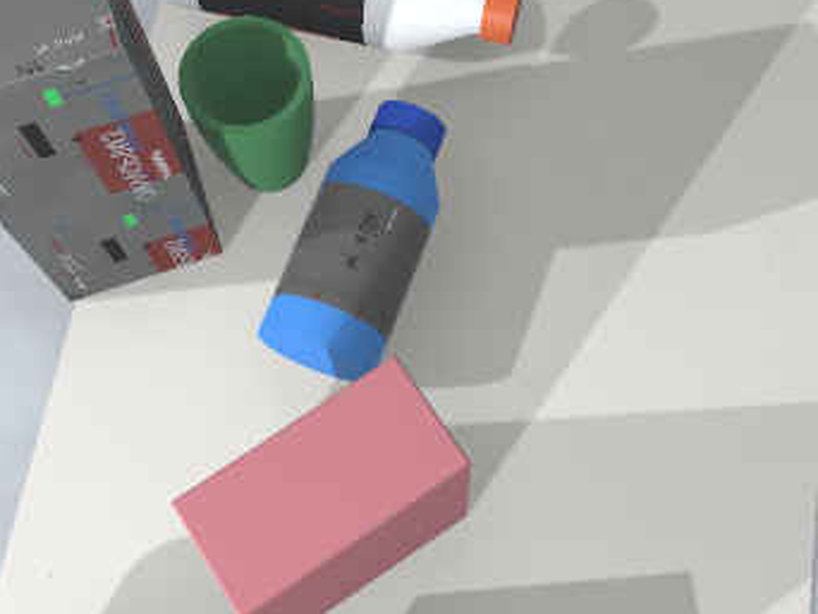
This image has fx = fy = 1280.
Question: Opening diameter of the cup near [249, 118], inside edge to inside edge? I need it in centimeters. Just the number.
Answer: 4.3

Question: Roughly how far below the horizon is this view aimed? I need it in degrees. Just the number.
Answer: 72

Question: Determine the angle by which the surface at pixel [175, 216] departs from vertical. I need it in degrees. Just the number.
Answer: 0

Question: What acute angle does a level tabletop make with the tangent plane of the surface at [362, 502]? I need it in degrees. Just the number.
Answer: 0

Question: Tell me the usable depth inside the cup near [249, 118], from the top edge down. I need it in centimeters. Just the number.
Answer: 7.3

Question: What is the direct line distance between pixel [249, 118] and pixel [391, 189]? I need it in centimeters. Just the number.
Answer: 8.7

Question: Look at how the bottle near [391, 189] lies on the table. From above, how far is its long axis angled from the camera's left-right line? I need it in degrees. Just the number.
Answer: 69

